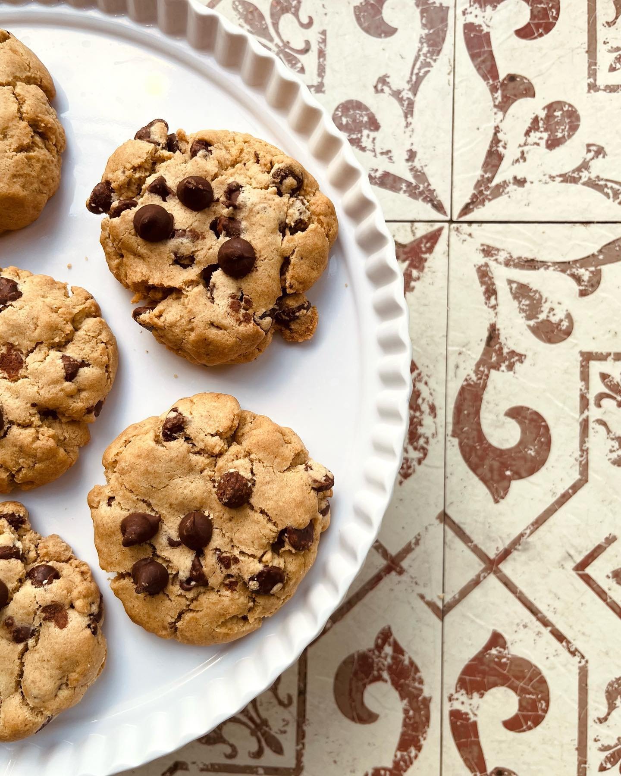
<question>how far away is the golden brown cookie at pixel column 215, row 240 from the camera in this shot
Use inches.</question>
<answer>12.4 inches</answer>
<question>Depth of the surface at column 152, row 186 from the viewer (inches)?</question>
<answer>12.3 inches</answer>
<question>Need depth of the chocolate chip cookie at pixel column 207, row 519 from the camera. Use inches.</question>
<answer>12.2 inches</answer>
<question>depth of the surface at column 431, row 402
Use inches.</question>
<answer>14.2 inches</answer>
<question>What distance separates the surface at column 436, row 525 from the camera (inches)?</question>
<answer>14.1 inches</answer>
